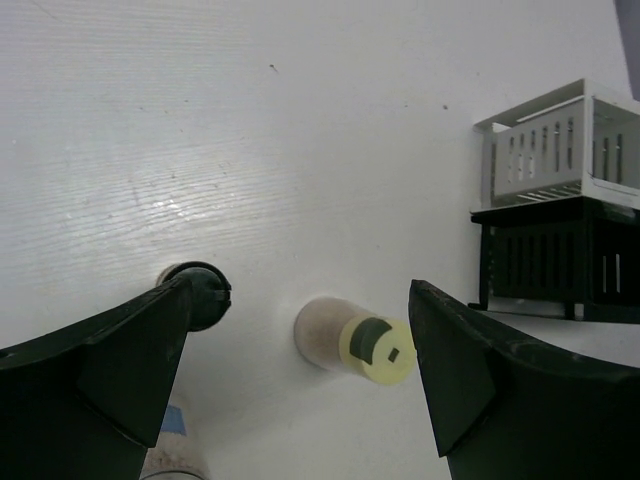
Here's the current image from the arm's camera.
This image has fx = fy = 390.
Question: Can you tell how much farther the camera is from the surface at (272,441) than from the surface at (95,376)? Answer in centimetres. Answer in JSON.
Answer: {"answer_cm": 26.0}

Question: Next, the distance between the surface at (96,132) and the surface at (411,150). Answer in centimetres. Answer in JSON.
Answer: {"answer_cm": 30.3}

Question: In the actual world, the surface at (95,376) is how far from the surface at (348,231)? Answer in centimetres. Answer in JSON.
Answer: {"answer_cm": 31.8}

